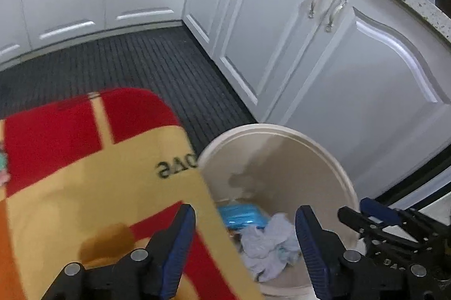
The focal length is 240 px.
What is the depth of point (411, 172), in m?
0.467
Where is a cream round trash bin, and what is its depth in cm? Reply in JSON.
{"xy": [278, 137], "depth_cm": 39.6}
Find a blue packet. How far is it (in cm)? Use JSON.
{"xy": [238, 212], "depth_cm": 49.2}
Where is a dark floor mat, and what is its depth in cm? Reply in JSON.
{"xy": [102, 64], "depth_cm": 93.8}
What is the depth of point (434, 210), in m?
0.342
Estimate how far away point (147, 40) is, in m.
1.120
